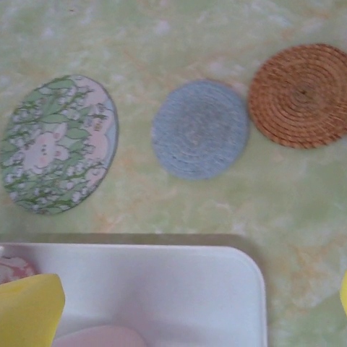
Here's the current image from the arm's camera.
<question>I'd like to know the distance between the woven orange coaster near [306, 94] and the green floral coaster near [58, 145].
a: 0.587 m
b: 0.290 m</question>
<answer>b</answer>
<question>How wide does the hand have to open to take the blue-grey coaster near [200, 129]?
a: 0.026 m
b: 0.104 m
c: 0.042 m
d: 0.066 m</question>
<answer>b</answer>
